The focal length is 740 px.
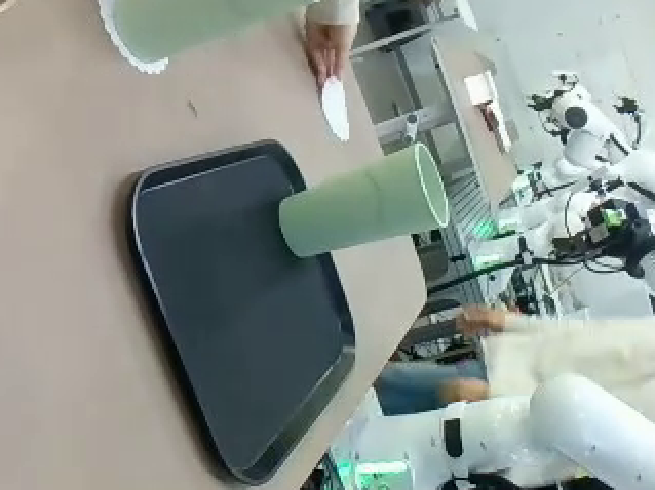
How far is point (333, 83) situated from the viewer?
1054 mm

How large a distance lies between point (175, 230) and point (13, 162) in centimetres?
16.8

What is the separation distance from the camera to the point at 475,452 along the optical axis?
1.037 meters

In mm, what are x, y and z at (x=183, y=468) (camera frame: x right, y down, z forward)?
(-101, 157, 501)

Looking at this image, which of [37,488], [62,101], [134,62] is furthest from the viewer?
[134,62]

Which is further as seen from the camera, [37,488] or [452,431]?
[452,431]

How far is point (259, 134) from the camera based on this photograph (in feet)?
2.562

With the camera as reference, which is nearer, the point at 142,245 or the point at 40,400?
the point at 40,400

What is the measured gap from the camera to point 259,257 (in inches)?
27.38

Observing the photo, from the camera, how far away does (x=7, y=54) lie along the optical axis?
0.451m

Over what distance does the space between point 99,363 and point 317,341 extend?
33.0 cm

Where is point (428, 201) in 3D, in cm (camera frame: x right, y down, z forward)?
(9.4, -4.1, 69.0)

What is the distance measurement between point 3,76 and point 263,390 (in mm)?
341

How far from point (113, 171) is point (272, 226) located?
0.234 m

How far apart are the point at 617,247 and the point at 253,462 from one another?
2.348ft

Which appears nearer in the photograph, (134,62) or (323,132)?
(134,62)

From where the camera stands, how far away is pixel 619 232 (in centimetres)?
105.5

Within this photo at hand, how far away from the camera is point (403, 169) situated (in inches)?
27.59

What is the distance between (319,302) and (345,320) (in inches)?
2.11

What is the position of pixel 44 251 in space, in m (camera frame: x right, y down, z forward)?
(-0.174, 0.002, 0.436)

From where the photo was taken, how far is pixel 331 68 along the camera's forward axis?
101.0 centimetres

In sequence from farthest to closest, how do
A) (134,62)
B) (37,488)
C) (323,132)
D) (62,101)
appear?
(323,132), (134,62), (62,101), (37,488)

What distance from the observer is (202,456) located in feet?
1.723
